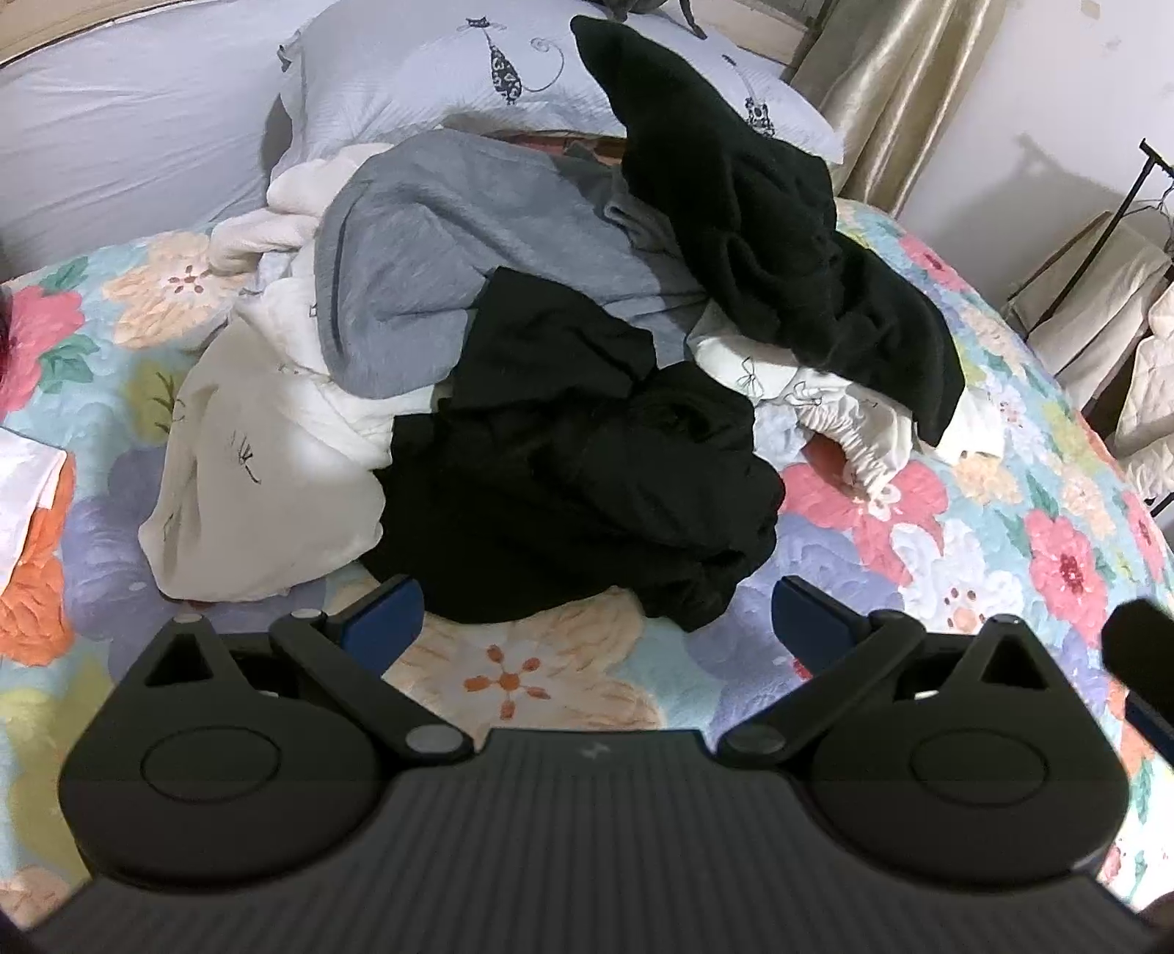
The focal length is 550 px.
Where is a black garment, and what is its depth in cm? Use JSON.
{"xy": [572, 468], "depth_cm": 23.2}
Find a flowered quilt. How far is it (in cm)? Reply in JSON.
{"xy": [1041, 534], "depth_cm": 39.5}
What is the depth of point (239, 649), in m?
0.077
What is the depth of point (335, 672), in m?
0.073
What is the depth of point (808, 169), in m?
0.348
